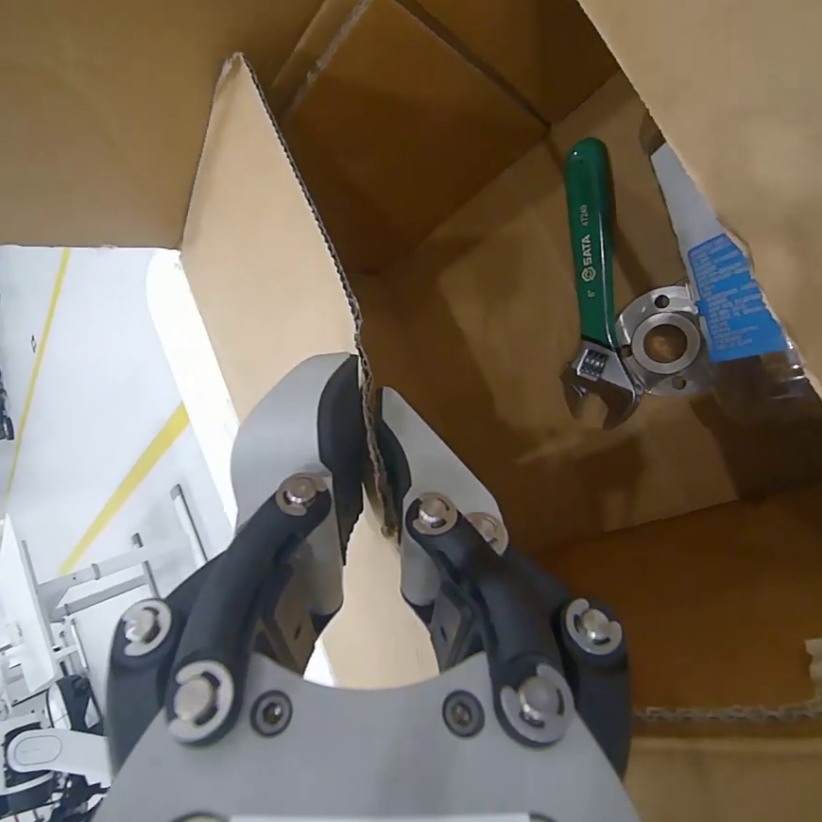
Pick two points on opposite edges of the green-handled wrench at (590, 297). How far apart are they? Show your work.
Actual size ≈ 15.3 cm
Opposite edges: (568, 154), (610, 428)
Size in pixels = sqrt((610 - 568)^2 + (428 - 154)^2) = 277 px
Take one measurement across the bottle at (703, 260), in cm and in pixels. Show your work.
Actual size ≈ 15.6 cm
Opposite edges: (642, 125), (776, 418)
Size in pixels = sqrt((776 - 642)^2 + (418 - 125)^2) = 322 px
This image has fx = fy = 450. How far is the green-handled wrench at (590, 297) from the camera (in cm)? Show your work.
Depth = focal length * actual size / size in pixels = 450 * 15.3 / 277 = 24.9 cm
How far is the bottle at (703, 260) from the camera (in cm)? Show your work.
Depth = focal length * actual size / size in pixels = 450 * 15.6 / 322 = 21.8 cm
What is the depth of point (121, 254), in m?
2.04
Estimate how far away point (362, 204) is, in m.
0.25
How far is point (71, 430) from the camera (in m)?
2.83
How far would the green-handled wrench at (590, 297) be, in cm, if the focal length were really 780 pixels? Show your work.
Depth = focal length * actual size / size in pixels = 780 * 15.3 / 277 = 43.1 cm
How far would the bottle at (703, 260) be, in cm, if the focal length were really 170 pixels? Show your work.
Depth = focal length * actual size / size in pixels = 170 * 15.6 / 322 = 8.2 cm
